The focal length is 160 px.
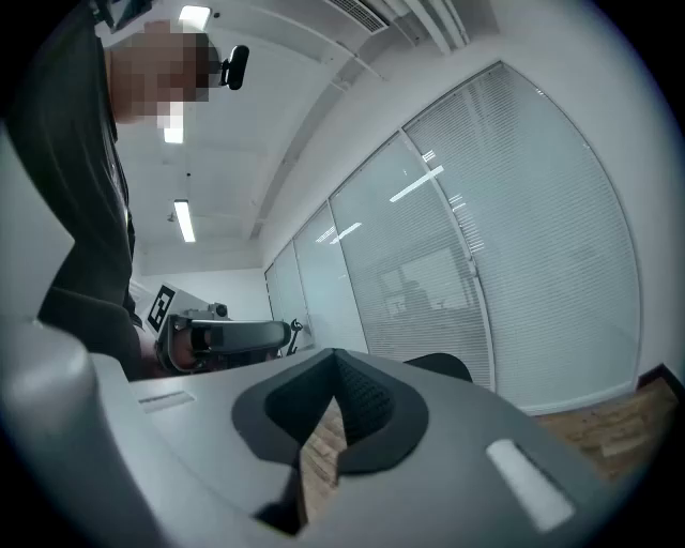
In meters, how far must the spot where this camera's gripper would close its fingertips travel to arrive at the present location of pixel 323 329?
2.315

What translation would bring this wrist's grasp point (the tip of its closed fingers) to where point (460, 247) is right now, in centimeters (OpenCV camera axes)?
(82.2, -21.3, 83.6)

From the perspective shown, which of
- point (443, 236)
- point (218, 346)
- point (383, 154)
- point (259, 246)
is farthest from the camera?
point (259, 246)

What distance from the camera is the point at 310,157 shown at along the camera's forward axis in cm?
217.6

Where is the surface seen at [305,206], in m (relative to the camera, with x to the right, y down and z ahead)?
(-0.535, -1.009, 2.369)

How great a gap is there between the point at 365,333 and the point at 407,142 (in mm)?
1881

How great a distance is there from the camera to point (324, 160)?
1946 mm

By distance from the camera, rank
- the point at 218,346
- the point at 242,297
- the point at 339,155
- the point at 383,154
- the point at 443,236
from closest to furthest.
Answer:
the point at 218,346 < the point at 443,236 < the point at 383,154 < the point at 339,155 < the point at 242,297

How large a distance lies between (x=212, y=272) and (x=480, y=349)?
485.2 centimetres

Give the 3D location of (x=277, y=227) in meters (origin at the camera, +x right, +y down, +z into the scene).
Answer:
(-1.314, -0.924, 3.217)

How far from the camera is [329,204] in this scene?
6.377 ft

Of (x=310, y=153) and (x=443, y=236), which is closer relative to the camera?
(x=443, y=236)

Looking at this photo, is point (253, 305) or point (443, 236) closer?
point (443, 236)

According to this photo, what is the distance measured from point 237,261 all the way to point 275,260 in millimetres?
1298

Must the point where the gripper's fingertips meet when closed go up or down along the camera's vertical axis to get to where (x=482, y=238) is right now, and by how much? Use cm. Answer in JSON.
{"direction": "up", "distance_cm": 26.5}

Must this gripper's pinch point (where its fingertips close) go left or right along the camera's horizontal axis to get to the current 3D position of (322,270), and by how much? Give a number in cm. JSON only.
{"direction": "left", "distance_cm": 23.1}

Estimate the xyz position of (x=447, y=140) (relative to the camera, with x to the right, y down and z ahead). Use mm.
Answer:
(800, -972, 874)

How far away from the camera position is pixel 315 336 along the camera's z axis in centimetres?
248.3

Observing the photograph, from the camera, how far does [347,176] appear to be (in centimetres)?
165.2

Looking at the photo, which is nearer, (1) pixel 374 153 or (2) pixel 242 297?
(1) pixel 374 153

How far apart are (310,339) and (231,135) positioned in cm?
346.2

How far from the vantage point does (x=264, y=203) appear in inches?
126.17

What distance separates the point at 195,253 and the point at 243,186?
2183 millimetres

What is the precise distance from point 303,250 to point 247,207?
195.5 centimetres

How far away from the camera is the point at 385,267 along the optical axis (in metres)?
1.430

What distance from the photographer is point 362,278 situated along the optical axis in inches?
65.01

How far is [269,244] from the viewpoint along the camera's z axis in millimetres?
3713
